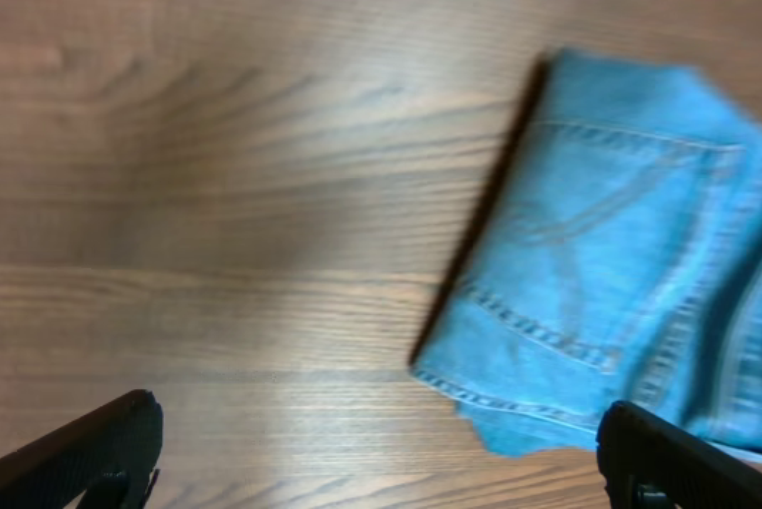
Fingers open to 0.06 meters. Is the pocket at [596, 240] too wide for them? True or false?
Answer:
true
Considering the location of the pocket at [596, 240], what displacement along the camera's left/right, up/down and forward/back would the denim at [645, 268] need to reach it? (in metres) No need to be exact.
Answer:
0.03 meters to the left, 0.02 meters up, 0.00 meters back
